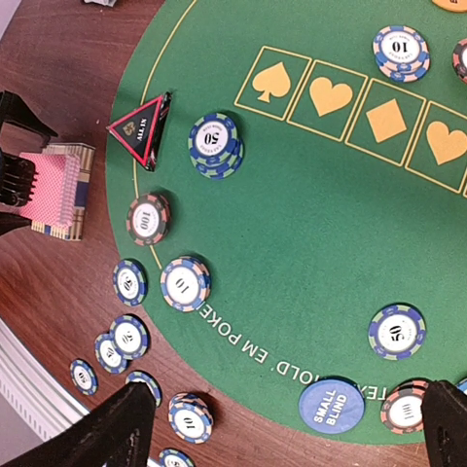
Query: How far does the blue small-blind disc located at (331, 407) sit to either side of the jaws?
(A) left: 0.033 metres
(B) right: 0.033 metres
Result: (B)
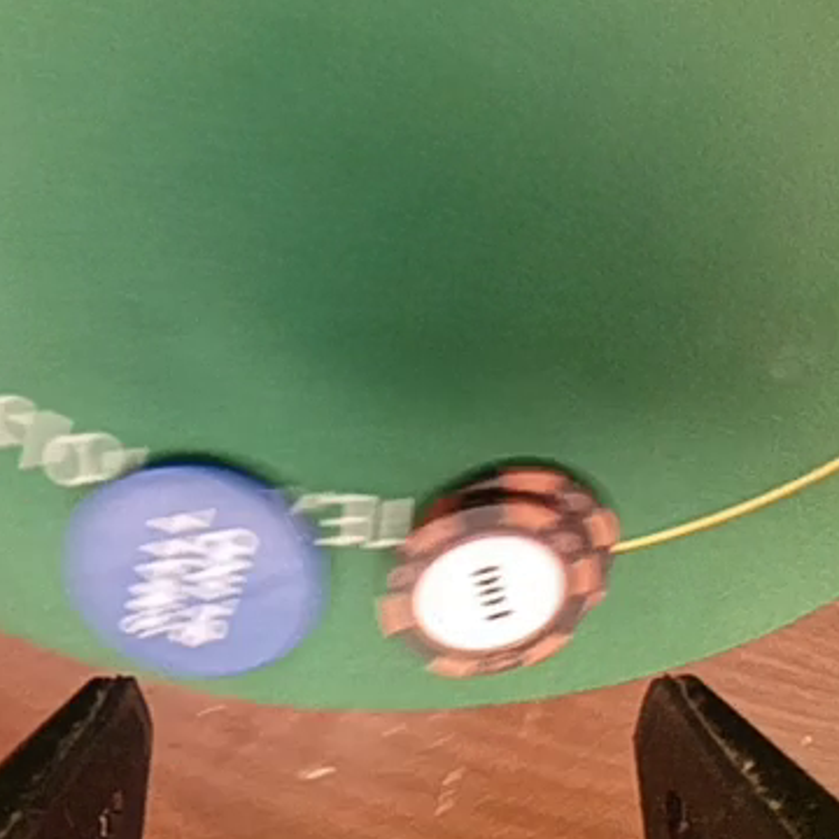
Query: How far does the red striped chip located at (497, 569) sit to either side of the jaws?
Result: Right: 0.019 metres
